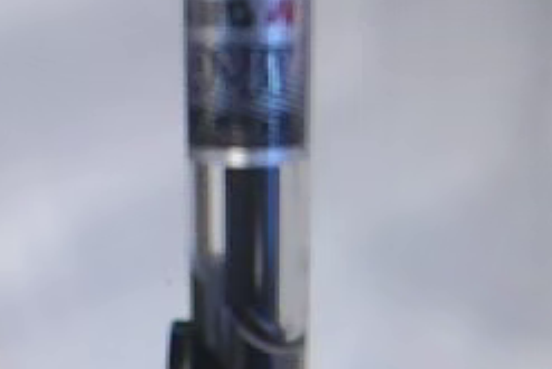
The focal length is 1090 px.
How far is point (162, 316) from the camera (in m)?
0.41
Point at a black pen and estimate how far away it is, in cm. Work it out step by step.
Pixel: (253, 175)
Opposite edges: (170, 340), (306, 344)
Size in pixels = sqrt((306 - 170)^2 + (344 - 340)^2) = 136 px
True size: about 1.3 cm
Distance from the camera = focal length * true size / size in pixels = 1090 * 1.3 / 136 = 10.4 cm
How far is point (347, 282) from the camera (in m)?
0.40
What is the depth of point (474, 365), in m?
0.39
